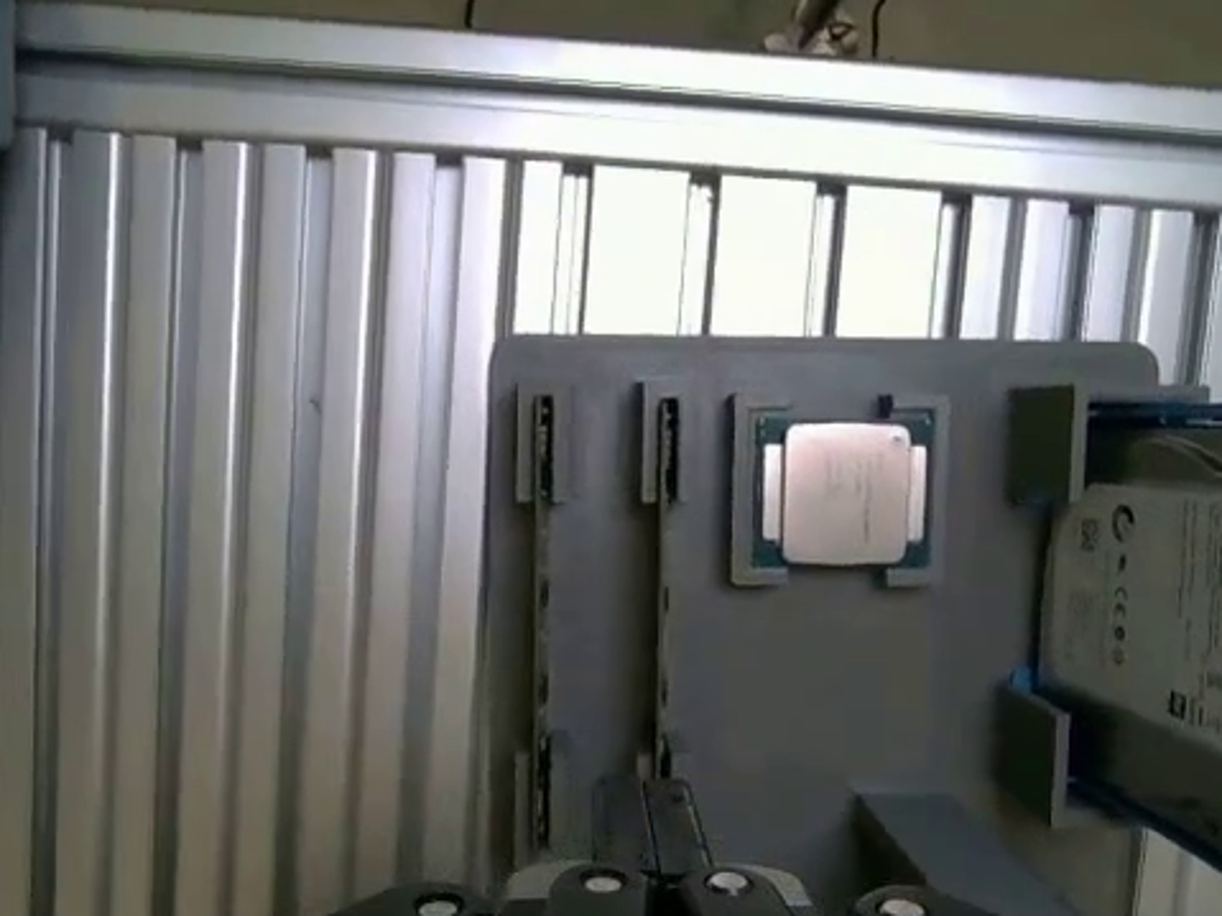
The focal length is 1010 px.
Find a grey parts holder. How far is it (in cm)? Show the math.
Location: (809, 685)
Edges: (813, 894), (824, 340)
Size in pixels = sqrt((824 - 813)**2 + (894 - 340)**2) = 554 px
Physical size ~ 17.5 cm
Distance = focal length * physical size / size in pixels = 1010 * 17.5 / 554 = 31.9 cm
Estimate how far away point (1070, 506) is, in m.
0.29
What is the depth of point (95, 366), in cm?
31.3
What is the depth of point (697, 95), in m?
0.31
